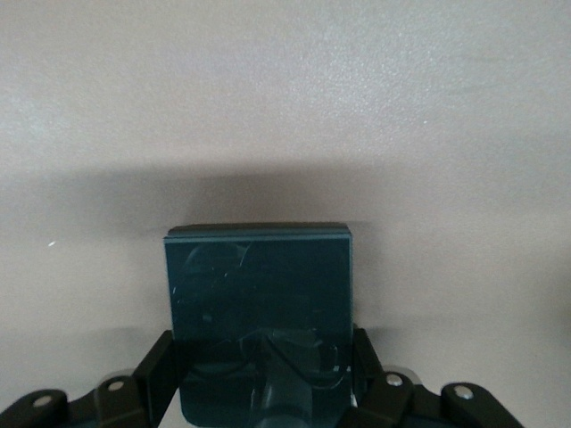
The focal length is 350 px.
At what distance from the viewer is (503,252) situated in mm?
139

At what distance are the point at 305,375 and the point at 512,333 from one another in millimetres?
91

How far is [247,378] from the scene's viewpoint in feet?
0.43

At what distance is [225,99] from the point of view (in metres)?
0.13

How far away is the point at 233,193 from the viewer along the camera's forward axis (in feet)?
0.45

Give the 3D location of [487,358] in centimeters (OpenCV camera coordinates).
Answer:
(8.7, 6.3, 14.9)

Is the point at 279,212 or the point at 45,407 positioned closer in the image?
the point at 45,407

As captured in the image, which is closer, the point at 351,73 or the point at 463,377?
the point at 351,73

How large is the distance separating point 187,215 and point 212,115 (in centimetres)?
4.1

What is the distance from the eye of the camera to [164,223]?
141mm

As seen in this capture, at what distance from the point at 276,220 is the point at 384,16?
8.5cm

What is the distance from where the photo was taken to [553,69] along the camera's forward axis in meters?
0.12

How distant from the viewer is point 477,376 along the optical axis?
0.15 m

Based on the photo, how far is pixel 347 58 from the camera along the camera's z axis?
0.12m

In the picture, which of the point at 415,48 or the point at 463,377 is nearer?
the point at 415,48

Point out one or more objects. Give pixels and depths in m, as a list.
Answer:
- phone (259, 303): 0.128 m

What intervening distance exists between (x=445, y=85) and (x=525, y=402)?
0.469 ft

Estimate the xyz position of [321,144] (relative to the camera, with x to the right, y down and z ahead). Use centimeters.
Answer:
(1.3, -2.7, 13.2)
